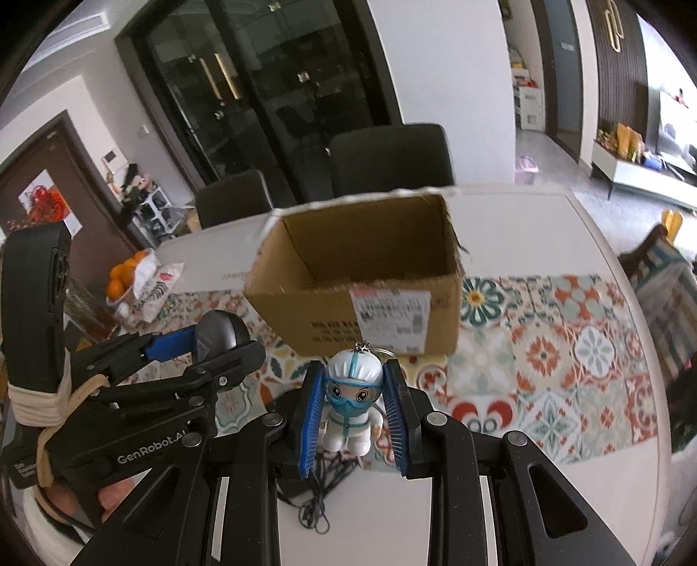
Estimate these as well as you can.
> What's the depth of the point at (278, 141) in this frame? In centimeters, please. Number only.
150
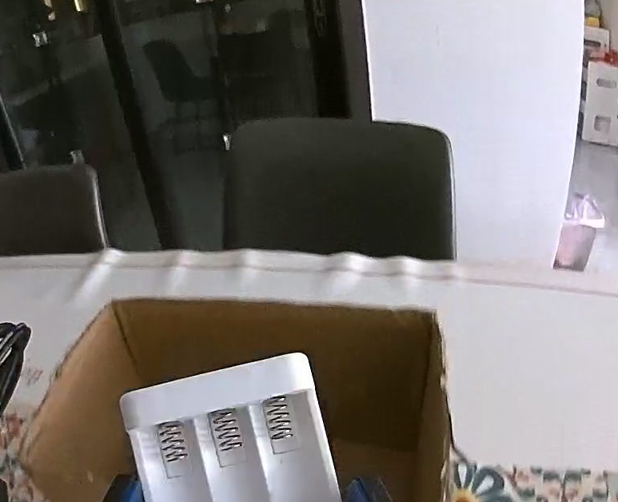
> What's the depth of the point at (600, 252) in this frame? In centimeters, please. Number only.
196
